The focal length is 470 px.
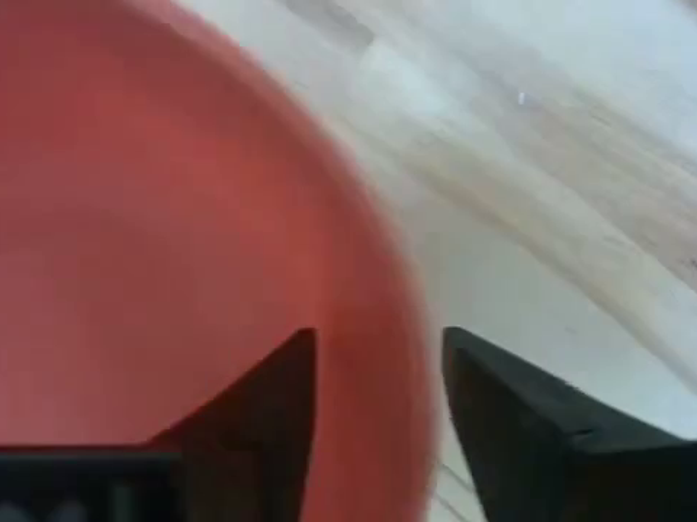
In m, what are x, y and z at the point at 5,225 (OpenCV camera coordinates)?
(-0.107, -0.011, 0.142)

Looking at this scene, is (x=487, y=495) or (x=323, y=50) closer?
(x=487, y=495)

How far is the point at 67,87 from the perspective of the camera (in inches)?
5.14

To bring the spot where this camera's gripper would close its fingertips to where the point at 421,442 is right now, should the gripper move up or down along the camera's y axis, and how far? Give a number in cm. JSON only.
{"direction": "down", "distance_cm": 3.3}

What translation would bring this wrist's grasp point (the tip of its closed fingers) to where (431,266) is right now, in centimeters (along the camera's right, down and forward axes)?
(1.5, -1.8, 1.7)

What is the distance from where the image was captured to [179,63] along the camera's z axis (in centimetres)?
12.5

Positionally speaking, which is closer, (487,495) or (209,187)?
(487,495)

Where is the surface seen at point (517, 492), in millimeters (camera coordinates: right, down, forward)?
(26, 35, 72)

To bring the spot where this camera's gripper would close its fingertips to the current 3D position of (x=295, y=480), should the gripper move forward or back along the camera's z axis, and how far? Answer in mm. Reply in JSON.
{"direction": "back", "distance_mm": 32}

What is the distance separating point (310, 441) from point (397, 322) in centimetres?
4.7

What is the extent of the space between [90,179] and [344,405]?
0.325 ft

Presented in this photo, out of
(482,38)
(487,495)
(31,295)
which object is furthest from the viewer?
(31,295)

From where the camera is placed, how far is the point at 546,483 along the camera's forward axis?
64 mm

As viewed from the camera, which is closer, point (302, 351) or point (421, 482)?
point (302, 351)

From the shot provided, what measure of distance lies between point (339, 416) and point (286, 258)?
4.8 cm

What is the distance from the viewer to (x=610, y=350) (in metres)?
0.12

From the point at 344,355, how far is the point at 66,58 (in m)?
0.11

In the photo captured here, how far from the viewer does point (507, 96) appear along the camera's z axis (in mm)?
118

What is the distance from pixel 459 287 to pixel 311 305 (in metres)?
0.04

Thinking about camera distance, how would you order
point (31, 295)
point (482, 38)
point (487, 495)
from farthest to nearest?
point (31, 295) > point (482, 38) > point (487, 495)

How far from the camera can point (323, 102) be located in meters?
0.12

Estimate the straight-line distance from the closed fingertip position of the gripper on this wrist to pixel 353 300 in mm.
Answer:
22

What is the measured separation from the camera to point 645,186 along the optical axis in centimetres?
11.6

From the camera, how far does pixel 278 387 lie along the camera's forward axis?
0.07 m

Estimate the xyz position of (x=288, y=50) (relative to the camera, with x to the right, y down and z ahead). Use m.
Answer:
(-0.016, -0.056, 0.124)

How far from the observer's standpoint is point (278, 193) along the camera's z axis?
12.7cm

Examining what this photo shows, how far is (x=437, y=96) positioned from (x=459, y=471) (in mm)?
104
